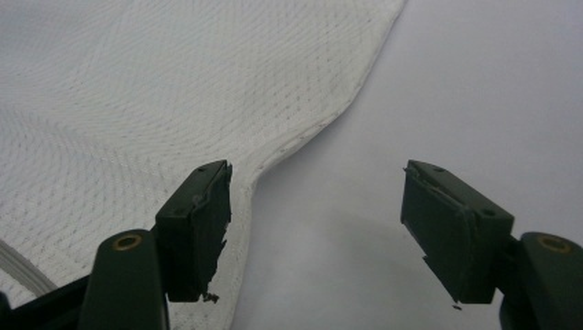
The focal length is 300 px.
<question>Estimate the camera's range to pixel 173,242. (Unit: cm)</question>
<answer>Depth: 6.9 centimetres.</answer>
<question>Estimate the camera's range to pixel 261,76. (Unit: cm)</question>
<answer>Depth: 18.3 centimetres.</answer>
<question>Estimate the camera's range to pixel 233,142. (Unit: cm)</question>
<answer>Depth: 16.6 centimetres.</answer>
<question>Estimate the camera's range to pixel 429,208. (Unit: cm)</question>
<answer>Depth: 8.3 centimetres.</answer>
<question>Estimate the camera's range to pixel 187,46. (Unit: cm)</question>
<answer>Depth: 20.2 centimetres.</answer>
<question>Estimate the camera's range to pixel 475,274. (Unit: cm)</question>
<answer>Depth: 7.0 centimetres.</answer>
